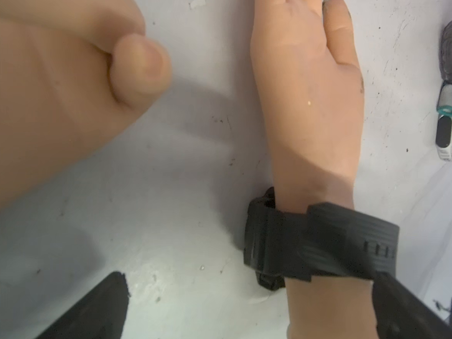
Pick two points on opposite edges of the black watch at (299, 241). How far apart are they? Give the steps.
Real span ≈ 7.1 cm
Edge pixels: (244, 236), (396, 250)
Span in pixels = √((396 − 244)² + (250 − 236)²) = 153 px
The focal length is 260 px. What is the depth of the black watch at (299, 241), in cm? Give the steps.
Depth = focal length × real span / span in pixels = 260 × 7.1 / 153 = 12.1 cm
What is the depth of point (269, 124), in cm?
12.5
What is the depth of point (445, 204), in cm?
45.9
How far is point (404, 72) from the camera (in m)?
0.306
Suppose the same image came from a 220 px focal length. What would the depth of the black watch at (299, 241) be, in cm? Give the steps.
Depth = focal length × real span / span in pixels = 220 × 7.1 / 153 = 10.2 cm
